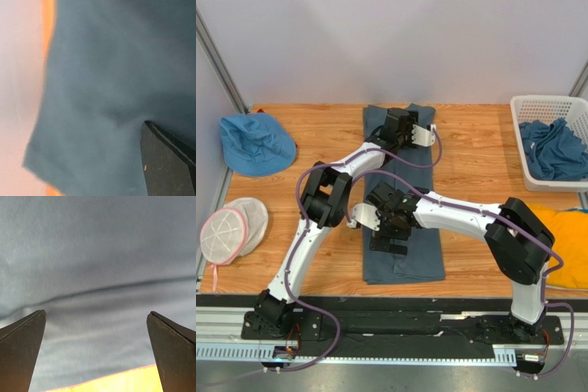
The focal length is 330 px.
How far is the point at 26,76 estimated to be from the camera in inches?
11.93

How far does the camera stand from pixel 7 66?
0.954 ft

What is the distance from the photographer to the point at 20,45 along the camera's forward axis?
0.289 m

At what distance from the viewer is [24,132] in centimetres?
32.5

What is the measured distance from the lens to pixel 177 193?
105 mm

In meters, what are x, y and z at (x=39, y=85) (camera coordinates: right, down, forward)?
(-0.057, -0.012, 0.314)

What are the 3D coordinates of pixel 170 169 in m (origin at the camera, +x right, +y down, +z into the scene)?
(0.024, 0.024, 0.112)

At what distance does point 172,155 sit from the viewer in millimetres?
111

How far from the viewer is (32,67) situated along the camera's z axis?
0.302m

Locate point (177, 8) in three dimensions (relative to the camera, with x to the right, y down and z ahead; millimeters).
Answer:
(28, -32, 122)

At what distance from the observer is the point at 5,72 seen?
11.51 inches

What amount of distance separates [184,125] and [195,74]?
26 mm

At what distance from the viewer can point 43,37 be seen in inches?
11.57
